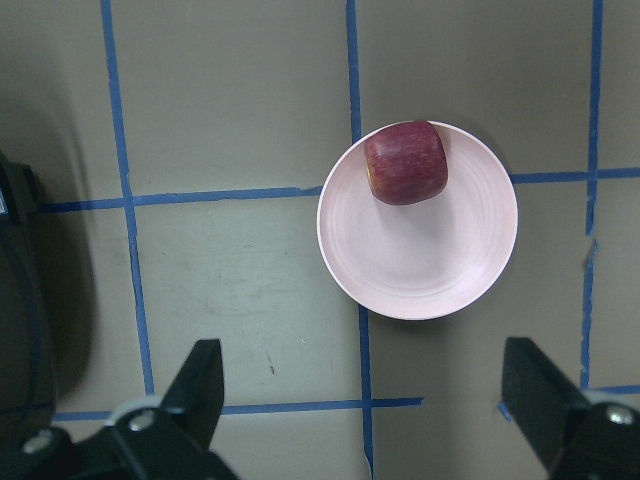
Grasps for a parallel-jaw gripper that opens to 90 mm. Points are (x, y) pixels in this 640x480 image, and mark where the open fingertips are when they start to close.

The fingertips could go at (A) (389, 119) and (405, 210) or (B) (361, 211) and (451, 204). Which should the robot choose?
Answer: A

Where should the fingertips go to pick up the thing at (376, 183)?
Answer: [[355, 176], [450, 154]]

